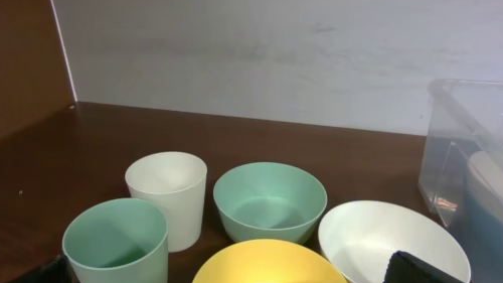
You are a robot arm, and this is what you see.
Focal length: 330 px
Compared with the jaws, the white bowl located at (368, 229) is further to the right in the image.
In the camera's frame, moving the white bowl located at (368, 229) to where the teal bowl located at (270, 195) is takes 96 millimeters left, 27 millimeters up and 68 millimeters forward.
